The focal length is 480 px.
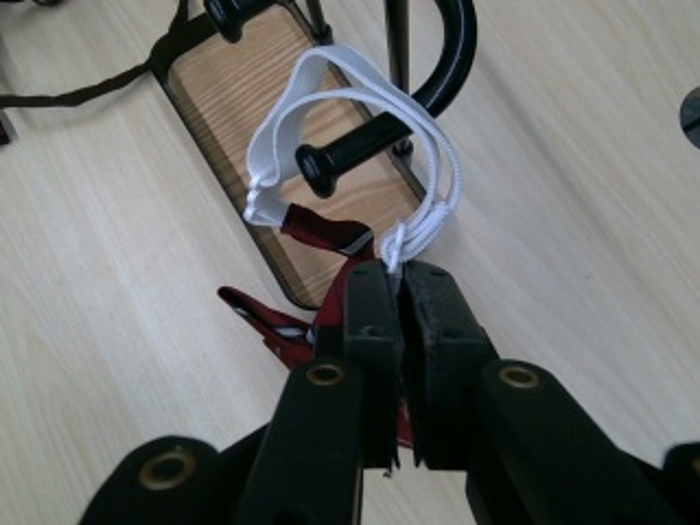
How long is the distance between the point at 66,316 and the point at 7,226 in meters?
0.08

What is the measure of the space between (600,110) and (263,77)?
0.22 m

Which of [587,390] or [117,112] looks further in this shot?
[117,112]

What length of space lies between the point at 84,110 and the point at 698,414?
1.417ft

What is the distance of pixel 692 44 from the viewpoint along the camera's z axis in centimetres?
30.8

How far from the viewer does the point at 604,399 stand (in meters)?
0.28

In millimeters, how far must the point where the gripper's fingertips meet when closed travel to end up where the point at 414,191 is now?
186

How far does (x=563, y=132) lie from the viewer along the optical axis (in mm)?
304

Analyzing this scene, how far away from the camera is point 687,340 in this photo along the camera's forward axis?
280mm

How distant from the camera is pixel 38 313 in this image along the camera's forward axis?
30.4cm

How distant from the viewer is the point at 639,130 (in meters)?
0.30

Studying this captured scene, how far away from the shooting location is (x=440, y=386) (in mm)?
74

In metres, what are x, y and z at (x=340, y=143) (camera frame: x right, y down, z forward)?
(-0.002, -0.024, 0.094)

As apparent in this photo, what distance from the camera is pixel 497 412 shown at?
0.06 metres

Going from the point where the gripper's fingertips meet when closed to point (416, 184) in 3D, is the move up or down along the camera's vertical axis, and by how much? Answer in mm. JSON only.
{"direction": "up", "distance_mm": 53}

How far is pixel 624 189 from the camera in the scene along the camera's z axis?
0.970ft

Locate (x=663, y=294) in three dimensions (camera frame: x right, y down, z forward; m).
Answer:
(0.188, 0.019, 0.285)

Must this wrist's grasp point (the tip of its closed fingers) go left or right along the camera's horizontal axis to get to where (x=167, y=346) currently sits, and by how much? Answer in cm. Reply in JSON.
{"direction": "left", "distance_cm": 12.2}

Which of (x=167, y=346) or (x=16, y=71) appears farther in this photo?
(x=16, y=71)

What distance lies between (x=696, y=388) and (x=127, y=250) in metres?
0.36

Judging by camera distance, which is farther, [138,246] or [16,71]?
[16,71]

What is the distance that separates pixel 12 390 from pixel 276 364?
0.17m

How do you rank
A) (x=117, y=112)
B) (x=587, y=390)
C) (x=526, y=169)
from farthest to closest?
(x=117, y=112), (x=526, y=169), (x=587, y=390)

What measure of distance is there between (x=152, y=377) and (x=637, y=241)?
1.019 feet

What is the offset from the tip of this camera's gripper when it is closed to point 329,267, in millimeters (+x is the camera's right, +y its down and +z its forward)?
(-21, -3, 176)

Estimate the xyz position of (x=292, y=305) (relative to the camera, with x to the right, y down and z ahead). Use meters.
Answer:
(-0.036, 0.026, 0.295)

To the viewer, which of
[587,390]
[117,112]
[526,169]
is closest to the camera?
[587,390]
